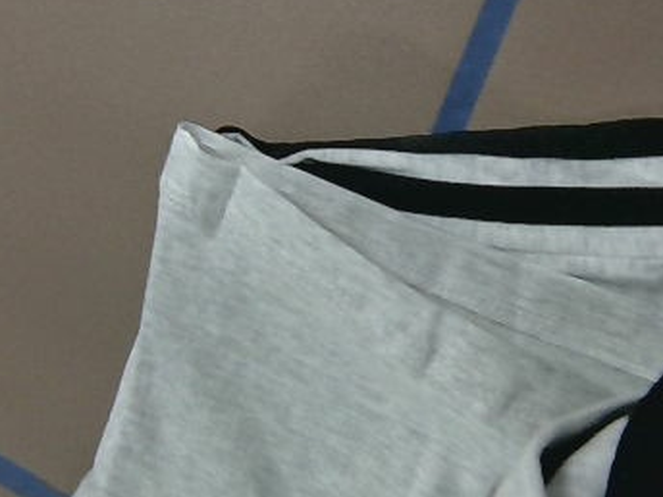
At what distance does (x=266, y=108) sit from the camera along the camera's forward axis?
292mm

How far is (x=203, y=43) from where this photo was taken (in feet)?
0.98

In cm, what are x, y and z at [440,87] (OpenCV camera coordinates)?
(3.4, -5.0, 27.3)

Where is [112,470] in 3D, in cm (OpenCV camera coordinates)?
(-7.5, 7.7, 31.5)

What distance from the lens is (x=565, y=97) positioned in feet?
0.86

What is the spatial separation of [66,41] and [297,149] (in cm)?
9.5

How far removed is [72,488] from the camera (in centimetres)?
32.3

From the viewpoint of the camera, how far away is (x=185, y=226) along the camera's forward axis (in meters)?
0.30

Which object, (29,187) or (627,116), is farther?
(29,187)

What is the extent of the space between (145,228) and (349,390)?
0.297 ft

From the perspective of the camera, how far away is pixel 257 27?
291 mm

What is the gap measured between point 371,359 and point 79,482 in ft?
0.39

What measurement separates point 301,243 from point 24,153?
4.41 inches

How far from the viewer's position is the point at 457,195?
270 mm

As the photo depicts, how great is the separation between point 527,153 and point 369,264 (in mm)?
59

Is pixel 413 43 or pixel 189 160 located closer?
pixel 413 43

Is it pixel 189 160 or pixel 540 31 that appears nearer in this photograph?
pixel 540 31

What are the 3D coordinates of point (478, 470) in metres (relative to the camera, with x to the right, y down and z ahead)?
(0.044, 0.067, 0.268)

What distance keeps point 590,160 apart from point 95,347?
18.0cm

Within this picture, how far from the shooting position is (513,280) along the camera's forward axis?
0.871 feet

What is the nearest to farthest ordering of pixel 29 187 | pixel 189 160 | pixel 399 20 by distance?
pixel 399 20 → pixel 189 160 → pixel 29 187

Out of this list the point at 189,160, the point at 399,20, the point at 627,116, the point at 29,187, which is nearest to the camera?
the point at 627,116

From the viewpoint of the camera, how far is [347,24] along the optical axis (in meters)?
0.28
